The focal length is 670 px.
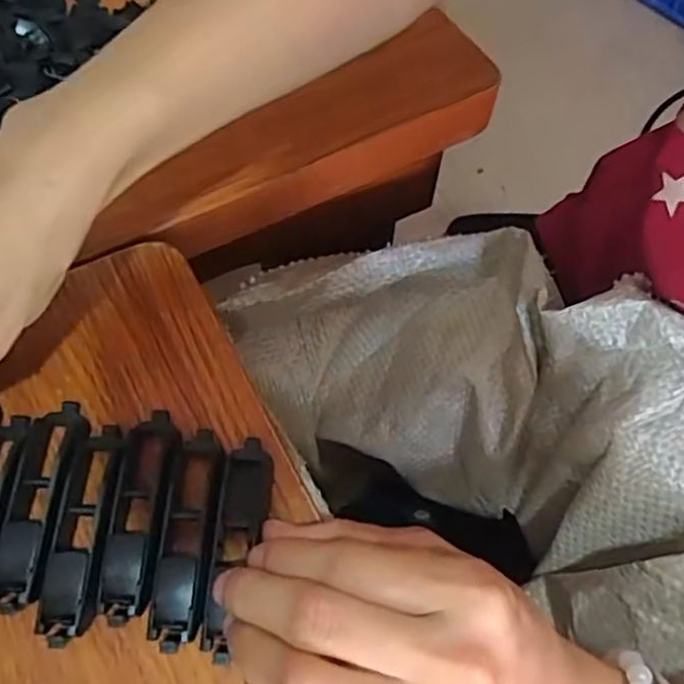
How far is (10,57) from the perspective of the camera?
13.54 inches

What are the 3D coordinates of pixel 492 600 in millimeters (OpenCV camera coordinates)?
(42, 73, 194)

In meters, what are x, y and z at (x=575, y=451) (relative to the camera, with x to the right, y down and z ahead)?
(0.124, 0.058, 0.366)

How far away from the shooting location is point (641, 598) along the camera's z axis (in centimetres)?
31.1

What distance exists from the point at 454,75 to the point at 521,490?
0.251m

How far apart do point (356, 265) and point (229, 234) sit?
0.070 metres

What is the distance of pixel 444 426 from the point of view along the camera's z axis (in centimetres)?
42.1

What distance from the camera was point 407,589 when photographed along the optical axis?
0.642 ft

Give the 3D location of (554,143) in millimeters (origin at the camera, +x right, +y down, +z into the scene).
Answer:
(326, -306, 1043)

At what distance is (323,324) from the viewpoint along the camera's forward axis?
401 millimetres

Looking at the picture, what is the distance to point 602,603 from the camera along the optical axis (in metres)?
0.331

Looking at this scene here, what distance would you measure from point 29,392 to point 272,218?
151 millimetres

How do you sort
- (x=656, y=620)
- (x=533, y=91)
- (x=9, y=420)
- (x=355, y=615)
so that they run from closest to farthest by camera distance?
(x=355, y=615)
(x=9, y=420)
(x=656, y=620)
(x=533, y=91)

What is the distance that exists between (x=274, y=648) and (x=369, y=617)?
0.028m

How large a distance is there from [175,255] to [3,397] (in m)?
0.095

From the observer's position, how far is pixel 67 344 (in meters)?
0.286

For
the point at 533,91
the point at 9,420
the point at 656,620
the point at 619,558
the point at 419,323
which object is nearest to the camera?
the point at 9,420

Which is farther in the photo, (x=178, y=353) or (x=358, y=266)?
(x=358, y=266)

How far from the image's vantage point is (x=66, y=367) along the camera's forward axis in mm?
281

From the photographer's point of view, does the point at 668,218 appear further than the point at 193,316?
Yes

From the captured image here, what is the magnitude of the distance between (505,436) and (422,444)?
0.057 m

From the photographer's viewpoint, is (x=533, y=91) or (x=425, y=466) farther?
(x=533, y=91)

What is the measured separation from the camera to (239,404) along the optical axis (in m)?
0.277
